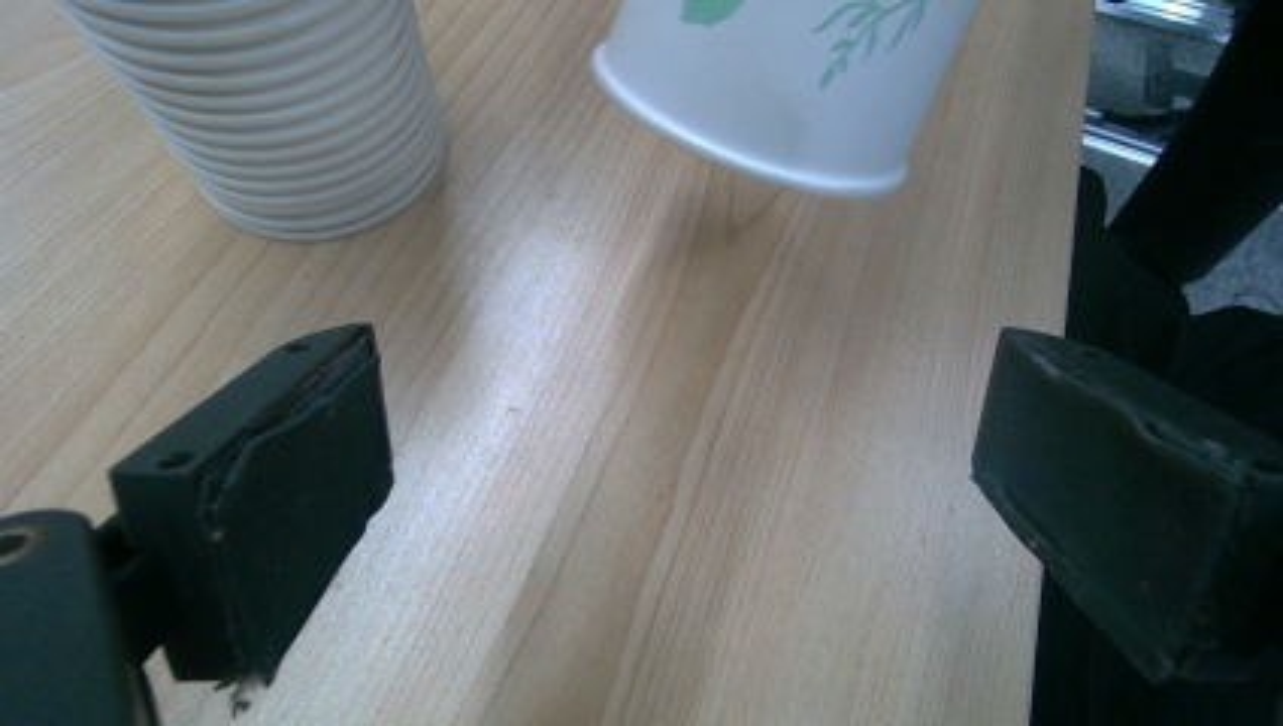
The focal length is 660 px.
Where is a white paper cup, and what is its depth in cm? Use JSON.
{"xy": [785, 83], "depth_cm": 11.6}
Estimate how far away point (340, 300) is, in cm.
17.8
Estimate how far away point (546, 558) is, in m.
0.151
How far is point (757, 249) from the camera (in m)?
0.196
